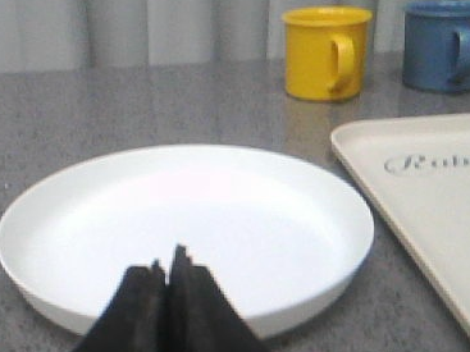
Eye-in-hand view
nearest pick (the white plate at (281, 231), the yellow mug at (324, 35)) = white plate
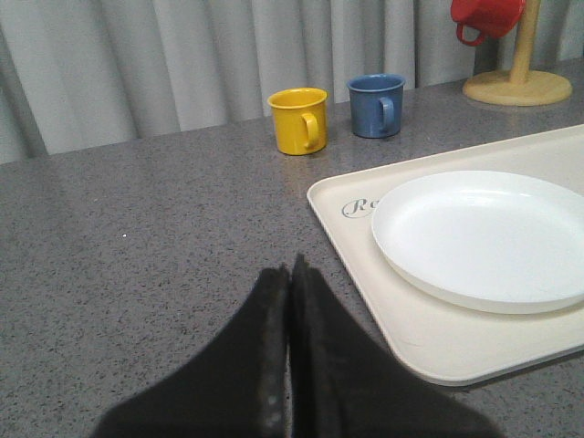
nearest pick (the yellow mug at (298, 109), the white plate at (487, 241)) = white plate
